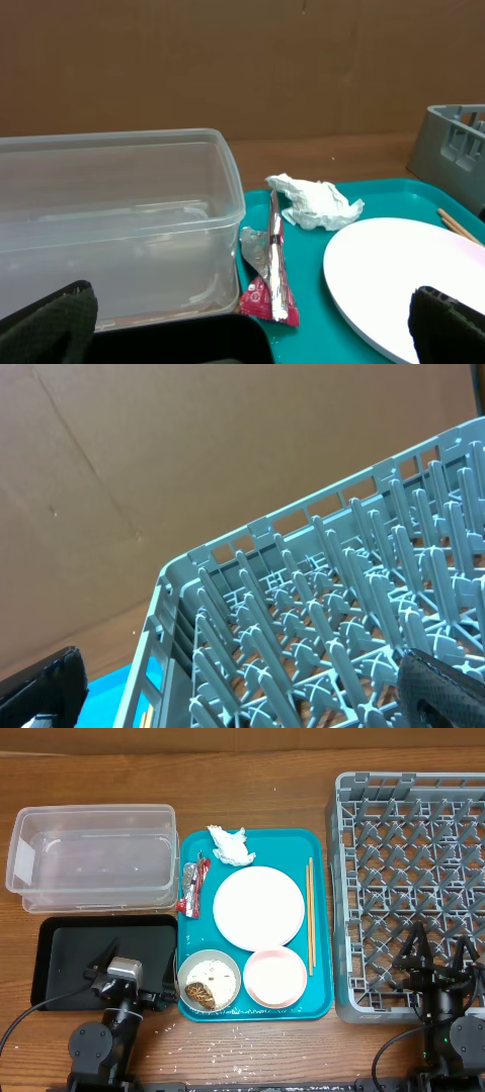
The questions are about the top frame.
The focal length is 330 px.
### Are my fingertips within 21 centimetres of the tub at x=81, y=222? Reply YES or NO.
NO

